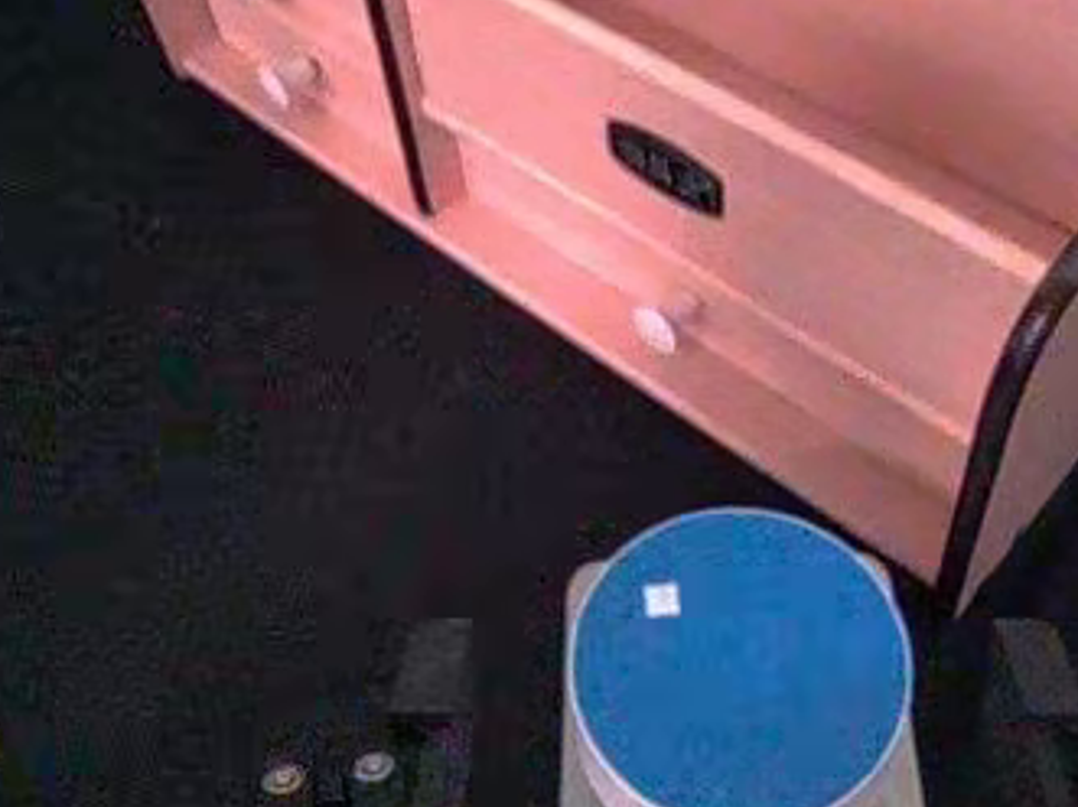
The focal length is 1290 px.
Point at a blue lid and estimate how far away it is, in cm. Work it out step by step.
Position in the image: (740, 652)
Opposite edges: (571, 668), (910, 668)
Size in pixels = 910 - 571 = 339 px
Physical size ≈ 5.2 cm
Depth = focal length × physical size / size in pixels = 1290 × 5.2 / 339 = 19.8 cm
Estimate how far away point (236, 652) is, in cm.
26.1
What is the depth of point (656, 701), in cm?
19.3
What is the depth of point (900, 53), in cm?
27.3
